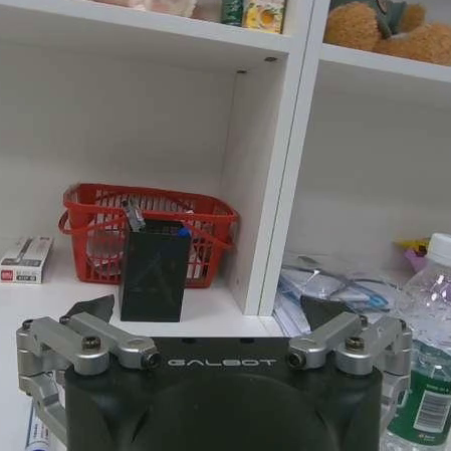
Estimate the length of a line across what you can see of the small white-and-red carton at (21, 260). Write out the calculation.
True size ≈ 6.1 cm
Endpoints: (0, 260), (47, 260)
Size in pixels = 47 - 0 = 47 px
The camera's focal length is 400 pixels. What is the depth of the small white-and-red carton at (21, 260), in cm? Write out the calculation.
Depth = focal length * true size / size in pixels = 400 * 6.1 / 47 = 51.9 cm
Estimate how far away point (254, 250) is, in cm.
50.1
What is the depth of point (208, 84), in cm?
67.1
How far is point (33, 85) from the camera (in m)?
0.63
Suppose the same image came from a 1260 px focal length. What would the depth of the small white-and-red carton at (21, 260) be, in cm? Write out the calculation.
Depth = focal length * true size / size in pixels = 1260 * 6.1 / 47 = 163.5 cm
